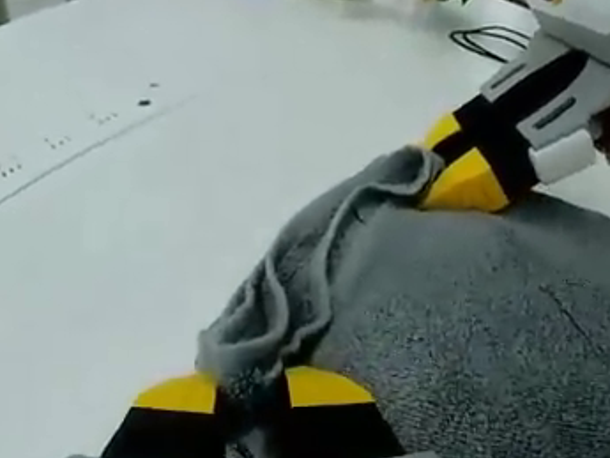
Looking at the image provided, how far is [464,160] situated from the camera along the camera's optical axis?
176 mm

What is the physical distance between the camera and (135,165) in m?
0.214

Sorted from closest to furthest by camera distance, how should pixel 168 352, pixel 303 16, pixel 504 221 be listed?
pixel 168 352, pixel 504 221, pixel 303 16

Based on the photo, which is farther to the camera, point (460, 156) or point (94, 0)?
point (94, 0)

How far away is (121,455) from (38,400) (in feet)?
0.278

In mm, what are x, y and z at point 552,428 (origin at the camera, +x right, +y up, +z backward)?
(81, -65, -88)

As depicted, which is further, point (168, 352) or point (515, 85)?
point (515, 85)

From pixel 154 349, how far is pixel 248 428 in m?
0.057

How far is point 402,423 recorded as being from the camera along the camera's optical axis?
0.098 meters

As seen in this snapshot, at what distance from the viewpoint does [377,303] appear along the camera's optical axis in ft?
0.432

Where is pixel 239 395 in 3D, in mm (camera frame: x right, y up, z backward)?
(-18, -48, -99)

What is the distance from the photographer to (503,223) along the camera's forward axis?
0.520 feet

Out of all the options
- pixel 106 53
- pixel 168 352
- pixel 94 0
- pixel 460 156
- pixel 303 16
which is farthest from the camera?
pixel 94 0

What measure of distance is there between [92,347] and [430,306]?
0.132 m

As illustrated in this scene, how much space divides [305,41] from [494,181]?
1.056 ft

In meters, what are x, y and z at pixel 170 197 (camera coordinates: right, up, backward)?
(-0.074, 0.017, -0.197)

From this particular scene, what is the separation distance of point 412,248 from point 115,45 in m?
0.411

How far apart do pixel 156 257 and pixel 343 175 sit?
0.119m

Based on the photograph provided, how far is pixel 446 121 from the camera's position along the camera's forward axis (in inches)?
8.19

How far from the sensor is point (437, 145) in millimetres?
204

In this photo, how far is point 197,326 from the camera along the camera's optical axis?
146mm

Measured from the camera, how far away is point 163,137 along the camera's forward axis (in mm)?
237

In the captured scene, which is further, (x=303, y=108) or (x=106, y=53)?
(x=106, y=53)
